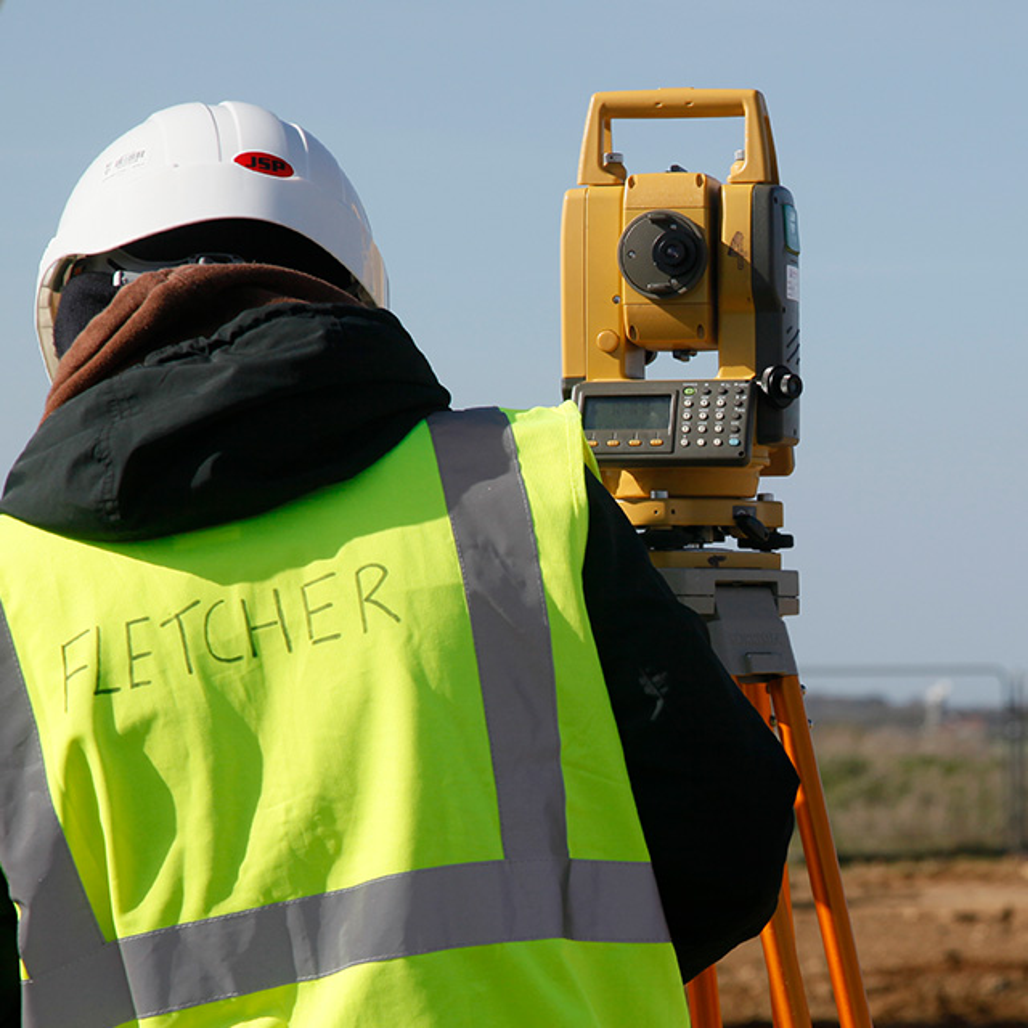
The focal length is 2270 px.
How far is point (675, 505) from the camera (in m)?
2.26
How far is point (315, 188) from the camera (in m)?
1.73
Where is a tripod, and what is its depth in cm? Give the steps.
Position in the image: (778, 701)
Endpoints: (736, 553), (810, 1025)
Size in the image = √((810 − 736)² + (1025 − 553)²) = 478 px
Physical size ≈ 45.7 cm
Depth = focal length × physical size / size in the image = 2270 × 45.7 / 478 = 217.0 cm
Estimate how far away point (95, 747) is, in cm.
138.5
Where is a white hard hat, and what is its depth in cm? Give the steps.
Position in the image: (209, 188)
Endpoints: (65, 211), (347, 179)
Size in the image = √((347 − 65)² + (211 − 179)²) = 284 px
Physical size ≈ 21.5 cm
Depth = focal length × physical size / size in the image = 2270 × 21.5 / 284 = 171.8 cm
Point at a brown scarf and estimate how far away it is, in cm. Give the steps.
Position in the image: (175, 315)
Endpoints: (60, 363), (336, 286)
Size in the image = √((336 − 60)² + (363 − 286)²) = 287 px
Physical size ≈ 18.3 cm
Depth = focal length × physical size / size in the image = 2270 × 18.3 / 287 = 144.7 cm
